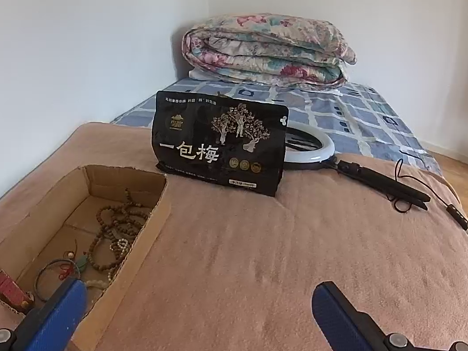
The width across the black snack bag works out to 149 mm.
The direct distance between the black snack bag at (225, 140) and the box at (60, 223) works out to 302 mm.
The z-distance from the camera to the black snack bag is 448 mm.
